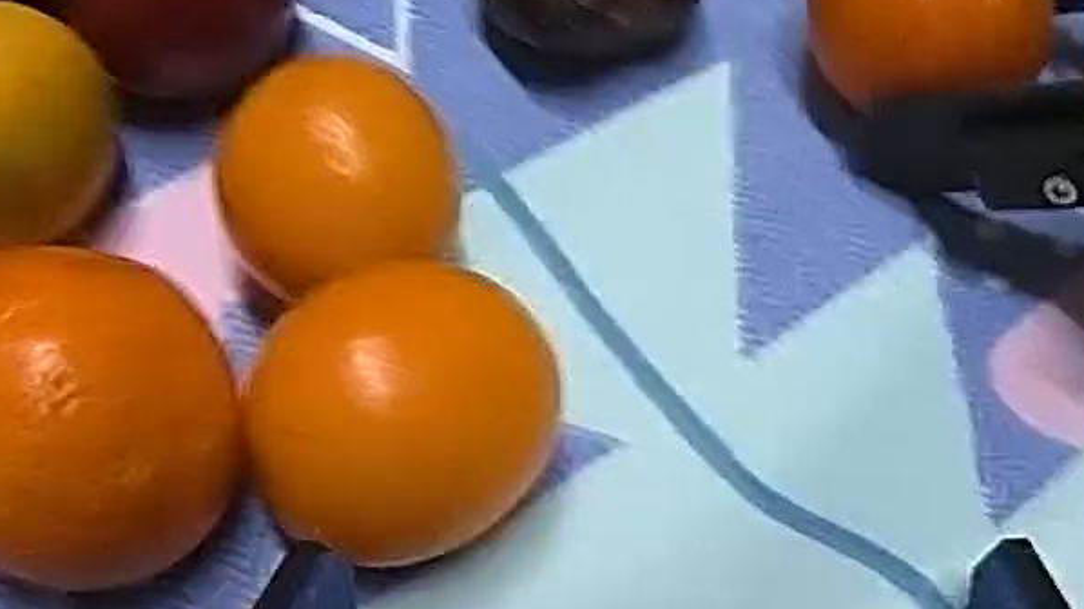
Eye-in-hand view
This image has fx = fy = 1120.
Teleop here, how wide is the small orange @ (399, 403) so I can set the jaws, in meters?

Roughly 0.038 meters.

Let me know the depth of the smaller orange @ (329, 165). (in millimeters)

Maybe 138 millimeters.

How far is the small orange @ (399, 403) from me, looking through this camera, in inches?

Looks like 4.7 inches.

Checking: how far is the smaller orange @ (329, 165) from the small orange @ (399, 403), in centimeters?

approx 3.7 centimeters

